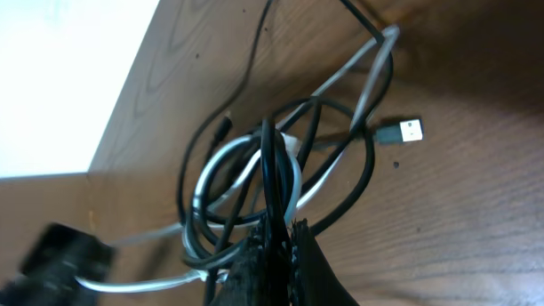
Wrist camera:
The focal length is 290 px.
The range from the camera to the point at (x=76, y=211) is 35.5 inches.
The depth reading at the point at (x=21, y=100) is 23.9 inches.
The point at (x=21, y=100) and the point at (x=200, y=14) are 19.5 inches apart.
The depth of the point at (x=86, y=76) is 23.7 inches.
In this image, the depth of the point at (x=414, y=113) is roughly 7.8 inches.
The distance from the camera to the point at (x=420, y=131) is 7.7 inches.
